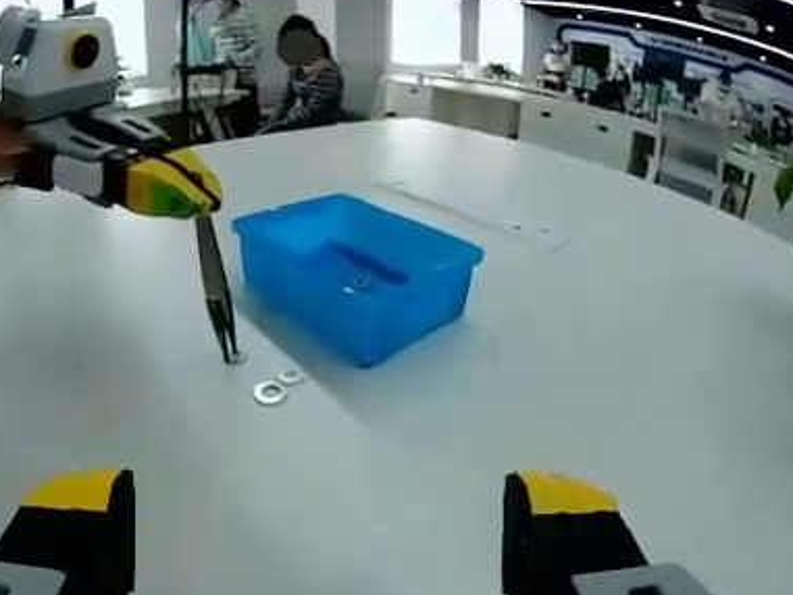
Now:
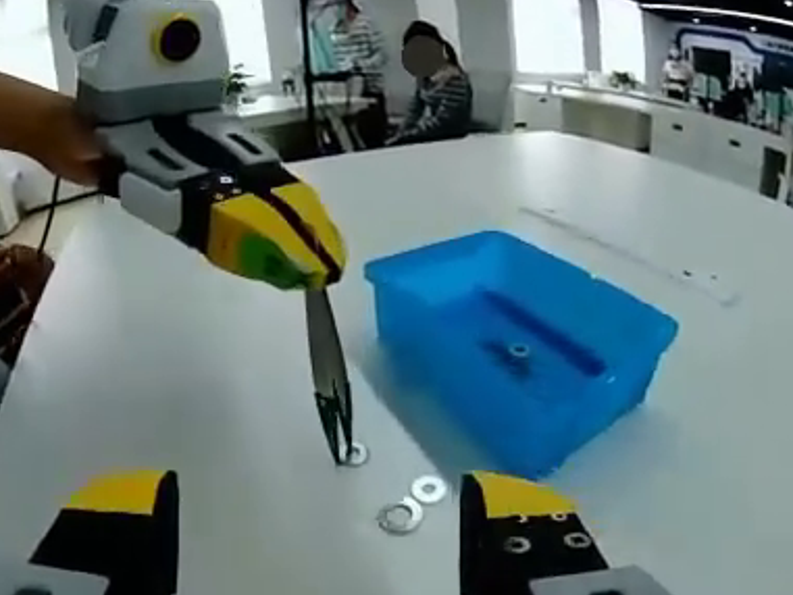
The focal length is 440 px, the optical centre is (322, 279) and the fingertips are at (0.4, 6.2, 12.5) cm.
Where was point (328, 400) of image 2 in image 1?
[217, 305]
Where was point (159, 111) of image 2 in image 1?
[69, 108]
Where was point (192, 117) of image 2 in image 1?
[93, 111]
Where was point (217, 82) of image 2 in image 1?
[110, 82]
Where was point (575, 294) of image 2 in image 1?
[402, 238]
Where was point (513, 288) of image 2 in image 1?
[355, 239]
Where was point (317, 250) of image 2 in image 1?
[204, 190]
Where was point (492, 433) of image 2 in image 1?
[335, 334]
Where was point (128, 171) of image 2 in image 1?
[58, 154]
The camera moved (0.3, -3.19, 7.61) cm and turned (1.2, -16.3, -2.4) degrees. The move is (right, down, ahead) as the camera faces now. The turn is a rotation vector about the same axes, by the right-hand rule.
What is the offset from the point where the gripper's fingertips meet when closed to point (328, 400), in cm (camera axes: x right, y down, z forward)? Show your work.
In image 1: (217, 305)
Lens distortion: small
With the camera's turn undone = (217, 305) rotated by (-1.2, 16.3, 2.4) degrees = (343, 312)
Parallax in y = 312 - 400 = -88 px
Pixels from centre = 312 - 279 = 33 px
Depth = (focal length * move down - pixels from centre * move ahead) / parallax = (440 * (-3.19) - 33 * 7.61) / (-88) = (-1403.6 - 251.13) / (-88) = -1654.73 / (-88) = 18.8 cm
Right of the camera ≈ 0.2 cm
Down from the camera ≈ 5.4 cm
Offset = (right, down, depth) - fingertips = (0.2, 5.4, 18.8) - (0.4, 6.2, 12.5) = (-0.2, -0.8, 6.3) cm
Between the fingers? no
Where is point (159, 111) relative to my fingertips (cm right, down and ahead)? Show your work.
In image 1: (69, 108)
Lens distortion: too large to triangulate
Depth ≈ 19.9 cm
Right of the camera ≈ -8.2 cm
Down from the camera ≈ -8.4 cm
Offset = (right, down, depth) - fingertips = (-8.2, -8.4, 19.9) - (0.4, 6.2, 12.5) = (-8.6, -14.6, 7.4) cm
Between the fingers? no
